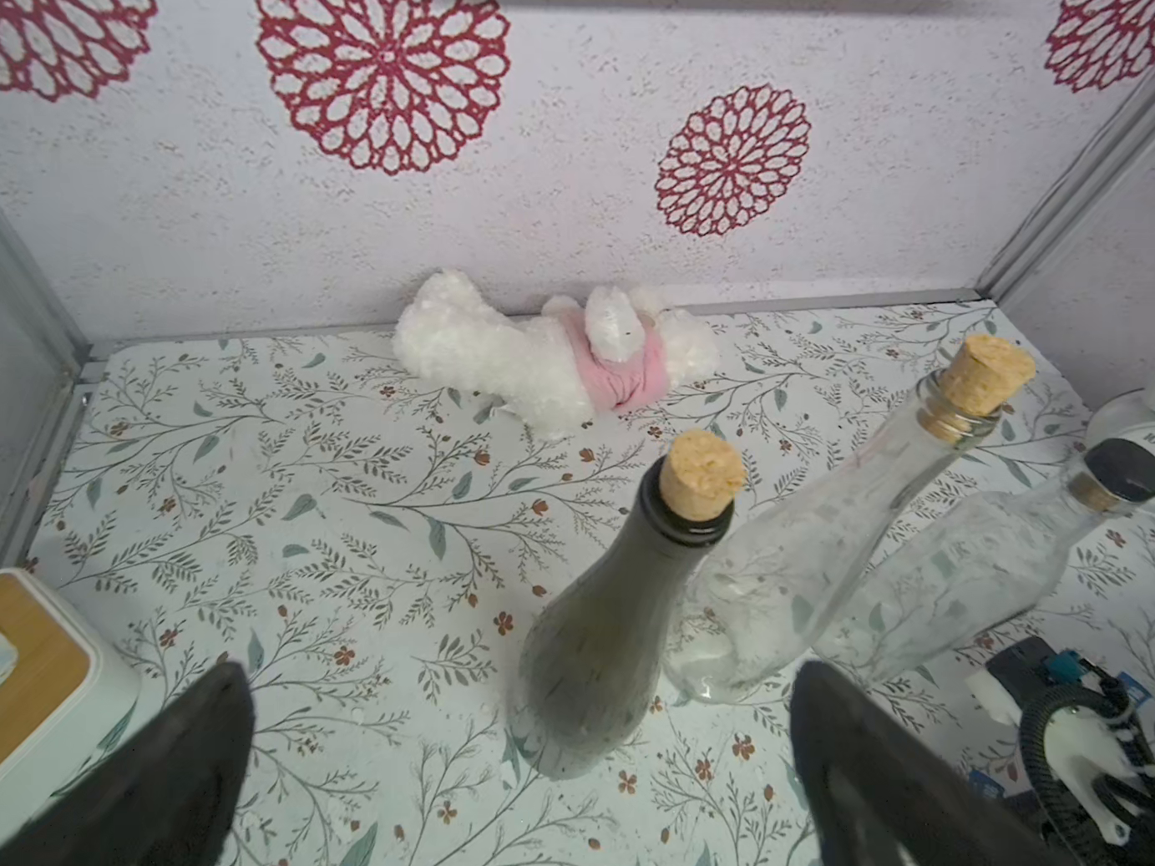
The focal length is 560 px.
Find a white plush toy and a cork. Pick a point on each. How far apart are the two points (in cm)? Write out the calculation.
White plush toy: pixel (570, 365), depth ≈ 50.4 cm
Cork: pixel (704, 473), depth ≈ 16.1 cm
Offset across the image ≈ 3.5 cm
Depth offset = 50.4 − 16.1 = 34.3 cm
Total distance = √(offset across the image² + depth offset²) = √(3.5² + 34.3²) = 34.5 cm
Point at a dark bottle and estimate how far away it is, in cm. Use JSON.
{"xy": [593, 646], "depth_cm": 25.2}
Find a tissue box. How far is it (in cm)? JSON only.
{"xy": [53, 716], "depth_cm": 34.4}
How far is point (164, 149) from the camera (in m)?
0.498
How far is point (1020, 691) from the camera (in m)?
0.338
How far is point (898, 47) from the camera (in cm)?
54.5
